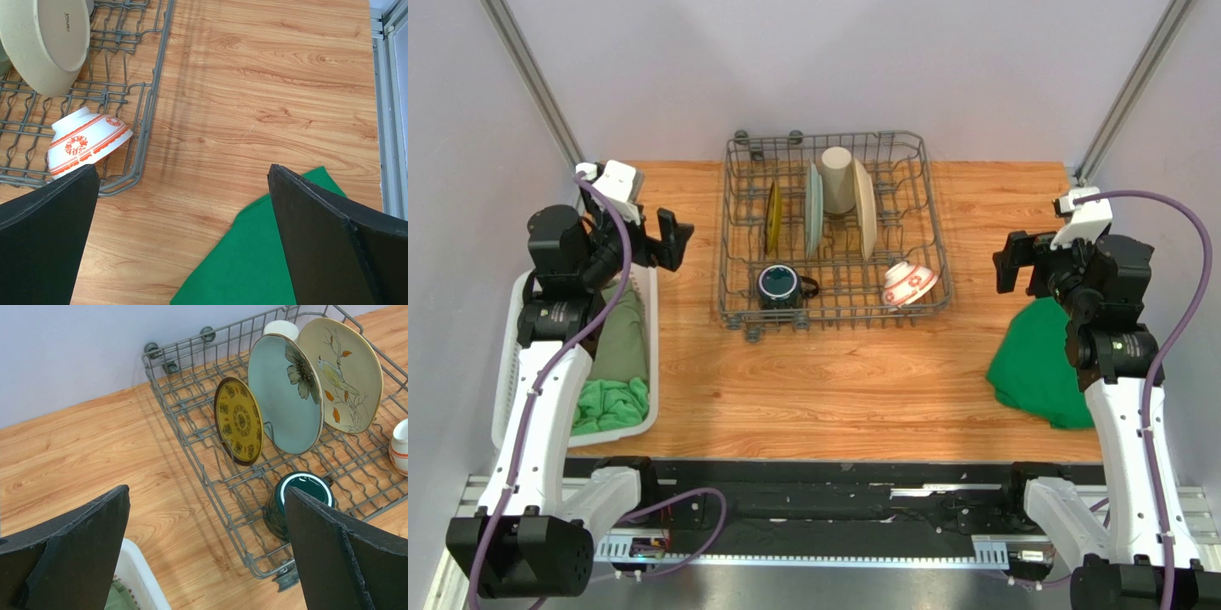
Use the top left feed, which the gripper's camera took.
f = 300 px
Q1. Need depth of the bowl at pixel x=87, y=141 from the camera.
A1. 33.4 centimeters from the camera.

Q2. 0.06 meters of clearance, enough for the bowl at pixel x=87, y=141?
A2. no

